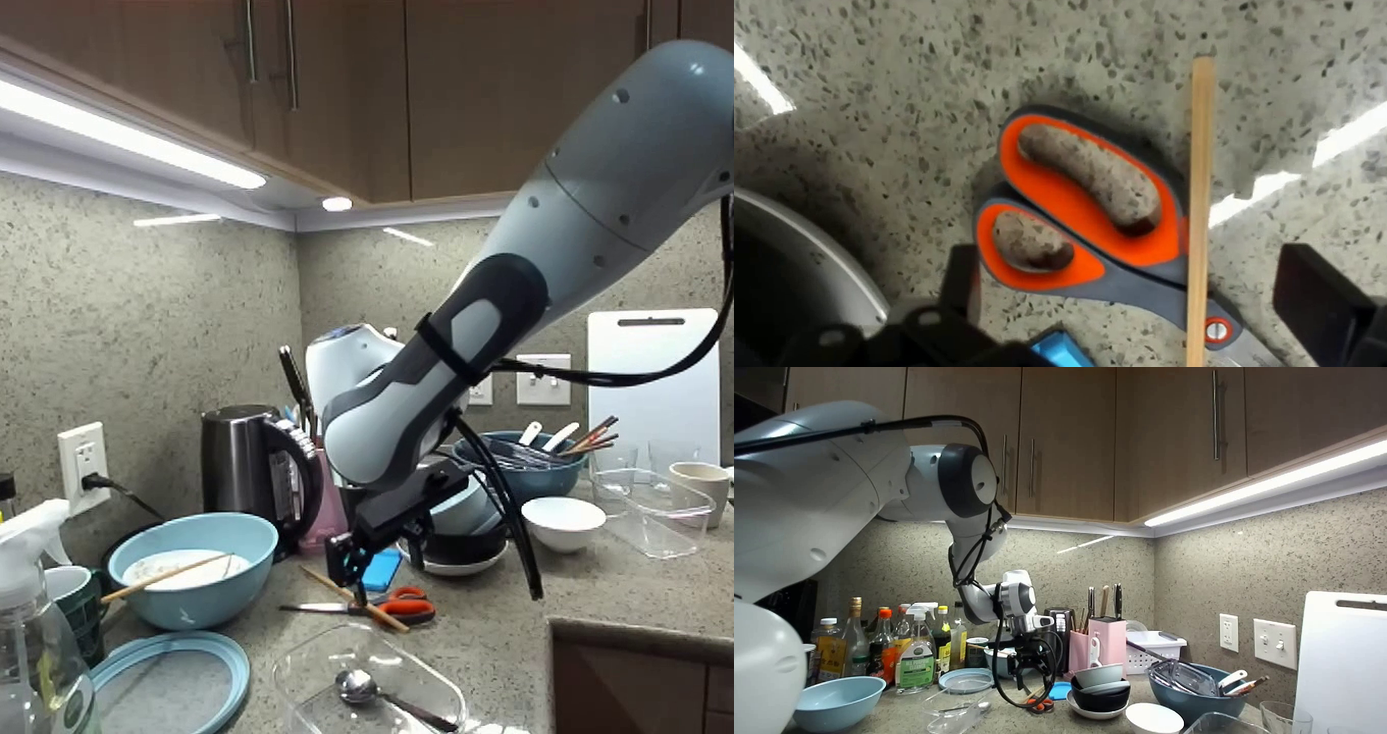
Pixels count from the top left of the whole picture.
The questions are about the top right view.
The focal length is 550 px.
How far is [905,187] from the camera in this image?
0.212 meters

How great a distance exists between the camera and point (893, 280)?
22.9 cm

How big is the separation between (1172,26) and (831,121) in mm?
128

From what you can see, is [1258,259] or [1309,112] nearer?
[1309,112]

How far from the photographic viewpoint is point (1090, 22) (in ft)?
0.595

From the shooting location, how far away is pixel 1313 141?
185 mm

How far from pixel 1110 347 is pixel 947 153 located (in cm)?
10.5

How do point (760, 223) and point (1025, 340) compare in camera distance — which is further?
point (1025, 340)

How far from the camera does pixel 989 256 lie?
8.00 inches

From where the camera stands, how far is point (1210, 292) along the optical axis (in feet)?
0.672

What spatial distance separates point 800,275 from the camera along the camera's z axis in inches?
8.24

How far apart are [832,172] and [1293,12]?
0.172 metres

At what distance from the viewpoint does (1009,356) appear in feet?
0.310

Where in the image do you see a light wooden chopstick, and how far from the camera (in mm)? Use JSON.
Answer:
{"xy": [1199, 188], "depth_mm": 192}

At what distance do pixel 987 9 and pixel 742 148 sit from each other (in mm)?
117

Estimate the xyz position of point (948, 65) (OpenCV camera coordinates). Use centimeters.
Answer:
(-3.9, -4.1, 19.3)

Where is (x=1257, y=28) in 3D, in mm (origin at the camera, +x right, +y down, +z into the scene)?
(60, -47, 176)

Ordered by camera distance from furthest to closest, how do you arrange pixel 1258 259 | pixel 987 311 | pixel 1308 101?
pixel 987 311 > pixel 1258 259 > pixel 1308 101

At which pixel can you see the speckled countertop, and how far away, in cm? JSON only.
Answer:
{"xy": [905, 91], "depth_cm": 19.8}
